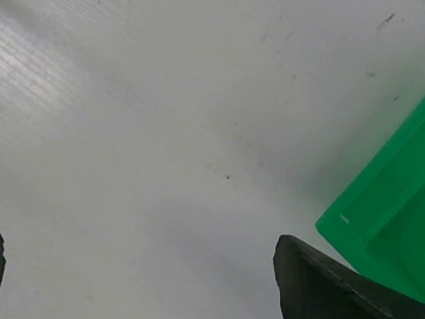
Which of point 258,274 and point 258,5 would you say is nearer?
point 258,5

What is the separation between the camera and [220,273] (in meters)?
0.316

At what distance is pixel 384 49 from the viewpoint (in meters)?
0.279

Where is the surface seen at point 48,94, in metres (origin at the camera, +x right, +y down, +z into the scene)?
(-0.100, -0.040, 0.283)

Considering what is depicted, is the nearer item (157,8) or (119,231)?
(157,8)

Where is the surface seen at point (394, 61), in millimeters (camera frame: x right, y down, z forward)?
(100, -54, 280)

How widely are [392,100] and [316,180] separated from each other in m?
0.062

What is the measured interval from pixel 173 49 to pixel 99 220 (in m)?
0.119

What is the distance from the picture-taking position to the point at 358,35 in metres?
0.276

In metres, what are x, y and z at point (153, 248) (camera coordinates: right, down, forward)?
(-0.040, 0.059, 0.311)

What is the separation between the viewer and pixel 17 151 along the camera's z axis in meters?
0.293

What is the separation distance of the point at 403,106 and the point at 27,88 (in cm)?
22.3

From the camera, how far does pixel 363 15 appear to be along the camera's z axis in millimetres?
274

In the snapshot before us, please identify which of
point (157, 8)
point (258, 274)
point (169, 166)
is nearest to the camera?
point (157, 8)

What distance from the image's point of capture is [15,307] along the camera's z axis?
32.4 centimetres

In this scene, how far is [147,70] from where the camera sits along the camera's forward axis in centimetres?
28.1

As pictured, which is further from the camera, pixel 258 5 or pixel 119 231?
pixel 119 231

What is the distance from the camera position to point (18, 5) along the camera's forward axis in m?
0.270

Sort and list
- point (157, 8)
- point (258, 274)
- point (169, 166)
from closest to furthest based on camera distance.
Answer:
1. point (157, 8)
2. point (169, 166)
3. point (258, 274)

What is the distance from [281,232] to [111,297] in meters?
0.125

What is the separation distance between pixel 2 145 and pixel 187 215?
5.01 inches

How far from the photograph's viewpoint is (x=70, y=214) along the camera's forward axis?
1.000ft

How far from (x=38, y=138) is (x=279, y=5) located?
16.3 centimetres
